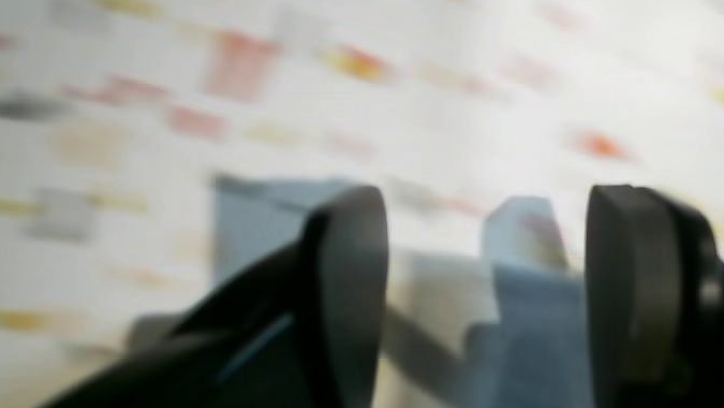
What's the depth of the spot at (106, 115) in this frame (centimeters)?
Relative to the camera, the spot at (106, 115) sits at a depth of 19.0cm.
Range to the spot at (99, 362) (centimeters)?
The spot at (99, 362) has a depth from the camera of 16.6cm.
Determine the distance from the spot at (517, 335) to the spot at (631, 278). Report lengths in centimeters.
Between the spot at (517, 335) and the spot at (631, 278), the distance is 6.7cm.
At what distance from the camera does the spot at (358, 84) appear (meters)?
The spot at (358, 84) has a depth from the camera of 0.175m.
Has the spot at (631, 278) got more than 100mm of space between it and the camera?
nope
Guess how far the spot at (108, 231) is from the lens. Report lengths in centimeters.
The spot at (108, 231) is at a depth of 17.8cm.
